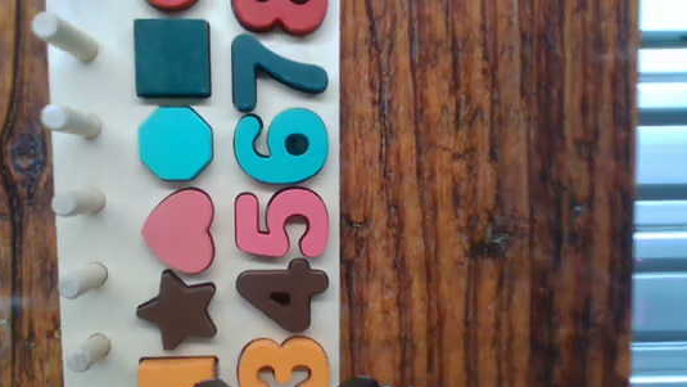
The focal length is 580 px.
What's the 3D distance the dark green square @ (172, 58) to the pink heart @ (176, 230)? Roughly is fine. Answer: 0.08m.
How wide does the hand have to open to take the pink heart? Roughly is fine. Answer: 0.03m.
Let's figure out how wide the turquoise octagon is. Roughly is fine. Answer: 0.04m.
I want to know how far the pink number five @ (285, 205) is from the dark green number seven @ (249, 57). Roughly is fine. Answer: 0.07m.
